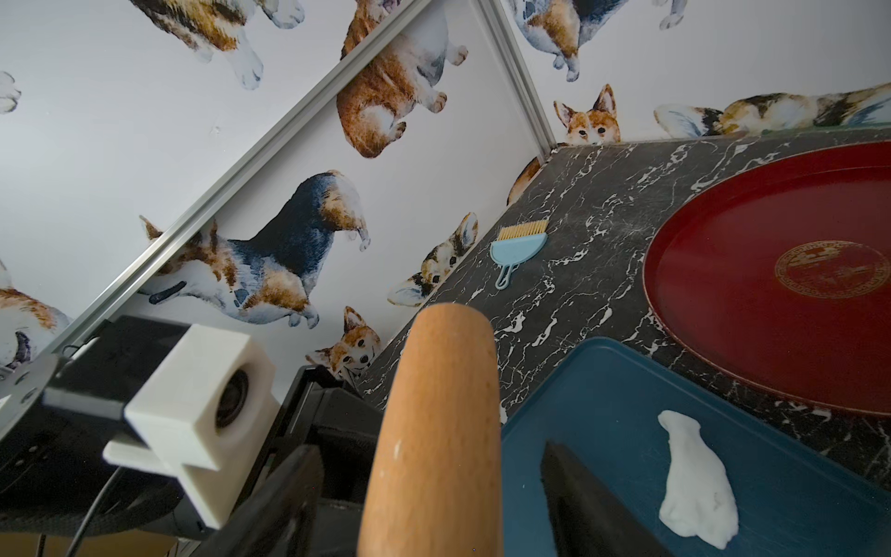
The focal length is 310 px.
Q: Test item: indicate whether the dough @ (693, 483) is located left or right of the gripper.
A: For alignment with the dough @ (693, 483), the direction of travel is right.
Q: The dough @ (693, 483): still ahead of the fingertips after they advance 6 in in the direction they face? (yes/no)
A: no
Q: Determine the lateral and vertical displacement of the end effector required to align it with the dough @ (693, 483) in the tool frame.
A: Aligning the claw with the dough @ (693, 483) in the end effector's frame takes 8.7 in right and 6.8 in down.
